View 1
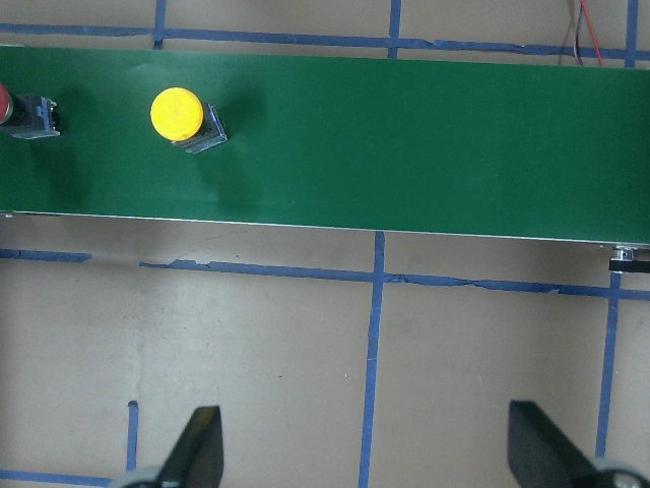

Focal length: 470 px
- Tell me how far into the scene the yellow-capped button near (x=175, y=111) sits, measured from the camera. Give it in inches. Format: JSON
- {"result_in": 13.8}
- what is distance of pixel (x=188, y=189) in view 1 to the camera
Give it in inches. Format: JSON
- {"result_in": 16.3}
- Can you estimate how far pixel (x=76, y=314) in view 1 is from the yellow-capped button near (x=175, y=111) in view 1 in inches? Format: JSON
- {"result_in": 10.7}
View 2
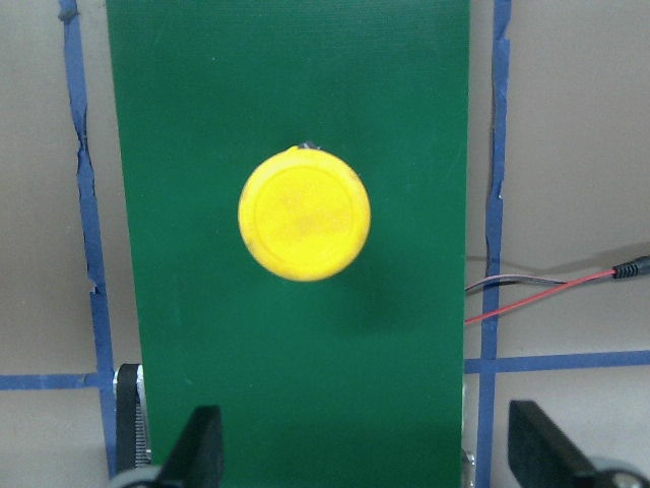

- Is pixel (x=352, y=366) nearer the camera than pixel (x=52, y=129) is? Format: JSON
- {"result": true}
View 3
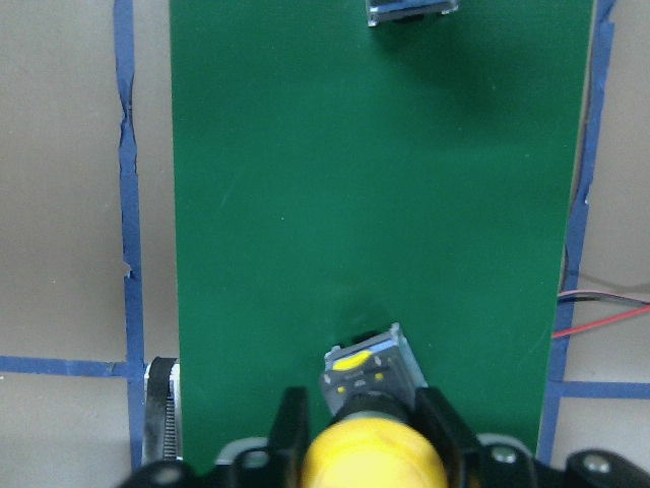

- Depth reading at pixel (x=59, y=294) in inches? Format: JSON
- {"result_in": 10.3}
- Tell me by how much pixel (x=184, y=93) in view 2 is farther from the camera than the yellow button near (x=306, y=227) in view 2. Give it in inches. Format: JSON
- {"result_in": 1.4}
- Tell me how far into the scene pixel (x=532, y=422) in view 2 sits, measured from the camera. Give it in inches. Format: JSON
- {"result_in": 5.1}
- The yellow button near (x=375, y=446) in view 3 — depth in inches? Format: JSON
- {"result_in": 4.5}
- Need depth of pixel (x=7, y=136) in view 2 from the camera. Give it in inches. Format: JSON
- {"result_in": 10.4}
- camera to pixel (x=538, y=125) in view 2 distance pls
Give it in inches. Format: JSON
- {"result_in": 10.7}
